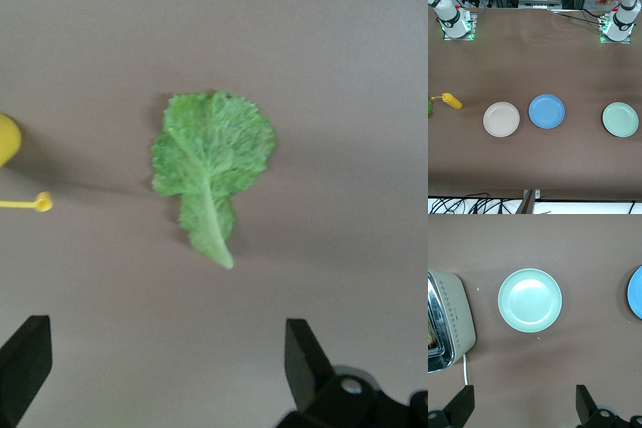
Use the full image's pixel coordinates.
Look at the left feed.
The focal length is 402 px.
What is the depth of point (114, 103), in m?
0.377
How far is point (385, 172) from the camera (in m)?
0.418
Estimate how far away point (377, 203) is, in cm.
43.1
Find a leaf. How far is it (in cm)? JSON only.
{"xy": [211, 156], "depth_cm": 37.9}
